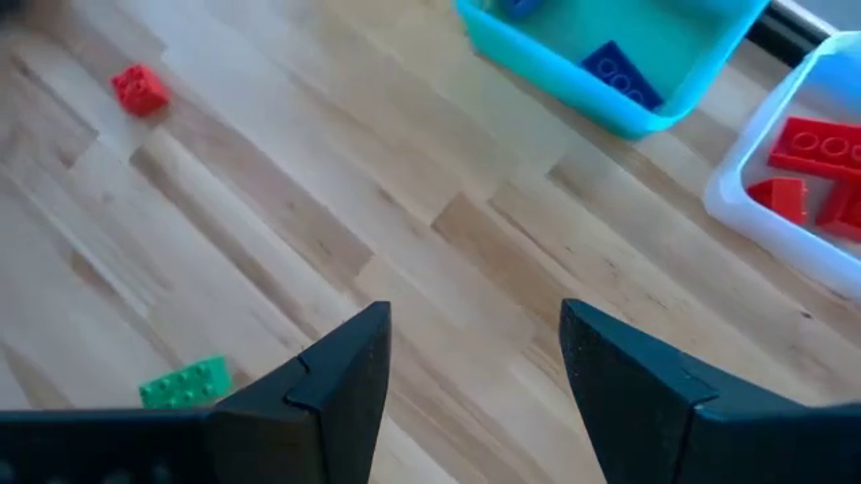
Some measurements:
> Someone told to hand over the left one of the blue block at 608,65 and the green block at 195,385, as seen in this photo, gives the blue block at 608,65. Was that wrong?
Yes
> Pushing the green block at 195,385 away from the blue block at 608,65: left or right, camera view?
Left
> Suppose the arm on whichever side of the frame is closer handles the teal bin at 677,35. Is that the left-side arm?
No
